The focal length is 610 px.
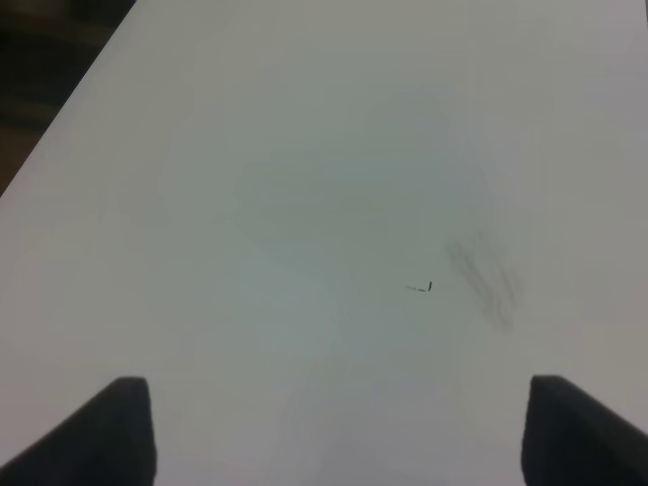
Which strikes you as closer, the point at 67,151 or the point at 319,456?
the point at 319,456

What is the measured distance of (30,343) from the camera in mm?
391

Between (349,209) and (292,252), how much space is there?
5.6cm

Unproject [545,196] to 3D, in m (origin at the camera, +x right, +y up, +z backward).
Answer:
(0.165, 0.032, -0.461)

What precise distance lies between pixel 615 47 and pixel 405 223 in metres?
0.27

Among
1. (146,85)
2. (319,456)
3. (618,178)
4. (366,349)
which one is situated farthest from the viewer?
(146,85)

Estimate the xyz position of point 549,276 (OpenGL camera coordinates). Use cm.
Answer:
(15.5, -2.5, -42.5)

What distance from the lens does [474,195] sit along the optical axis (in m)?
0.46

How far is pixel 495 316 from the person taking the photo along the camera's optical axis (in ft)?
1.34

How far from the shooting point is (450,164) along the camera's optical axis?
0.47 m

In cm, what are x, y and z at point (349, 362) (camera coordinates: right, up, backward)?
(1.7, -7.8, -38.7)

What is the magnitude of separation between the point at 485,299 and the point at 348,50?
0.843ft

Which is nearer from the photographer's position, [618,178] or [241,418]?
[241,418]

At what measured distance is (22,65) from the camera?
104.6 cm

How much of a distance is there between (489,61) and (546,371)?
27.6 centimetres

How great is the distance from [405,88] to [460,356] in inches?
9.34

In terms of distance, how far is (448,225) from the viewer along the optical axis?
17.55 inches

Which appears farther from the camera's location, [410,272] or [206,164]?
[206,164]

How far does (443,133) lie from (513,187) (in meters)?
0.07

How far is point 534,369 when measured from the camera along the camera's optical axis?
15.29 inches

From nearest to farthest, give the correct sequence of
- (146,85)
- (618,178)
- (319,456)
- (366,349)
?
1. (319,456)
2. (366,349)
3. (618,178)
4. (146,85)

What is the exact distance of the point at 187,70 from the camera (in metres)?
0.53

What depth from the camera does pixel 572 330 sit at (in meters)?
0.40
